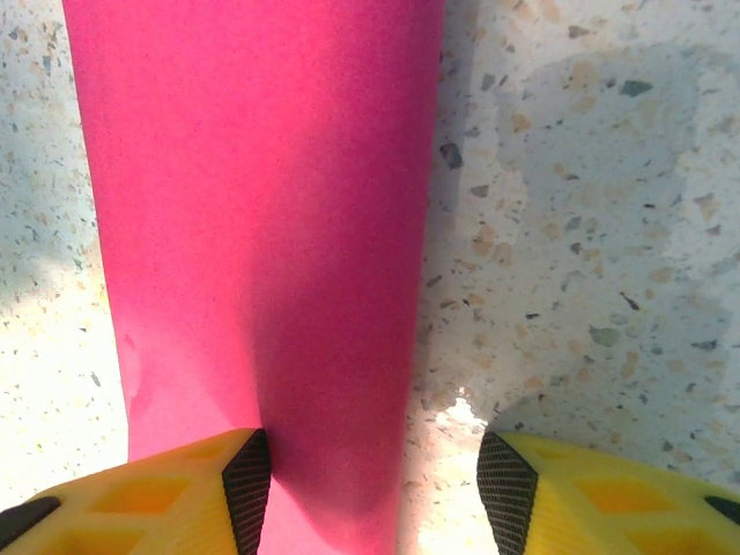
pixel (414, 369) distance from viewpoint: 9 cm
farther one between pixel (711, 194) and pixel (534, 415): pixel (534, 415)
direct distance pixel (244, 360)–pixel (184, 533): 5 cm
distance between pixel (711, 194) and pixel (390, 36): 5 cm
